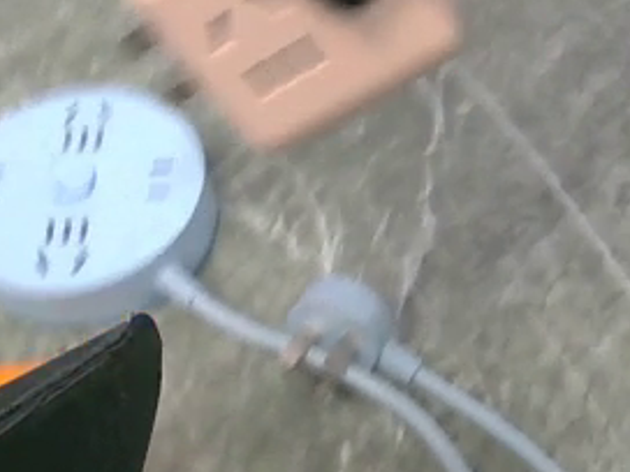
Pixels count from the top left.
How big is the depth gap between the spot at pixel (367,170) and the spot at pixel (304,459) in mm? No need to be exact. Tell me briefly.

Close to 72 mm.

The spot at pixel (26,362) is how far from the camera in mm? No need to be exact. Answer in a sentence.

I'd estimate 360 mm.

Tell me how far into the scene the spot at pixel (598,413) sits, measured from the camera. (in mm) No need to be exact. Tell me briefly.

Close to 328 mm.

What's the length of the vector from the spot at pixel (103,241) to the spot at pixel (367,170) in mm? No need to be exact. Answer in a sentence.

It comes to 117 mm.

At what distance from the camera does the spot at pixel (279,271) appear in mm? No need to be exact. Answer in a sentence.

Its depth is about 374 mm.

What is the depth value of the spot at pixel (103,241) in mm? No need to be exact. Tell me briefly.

353 mm.

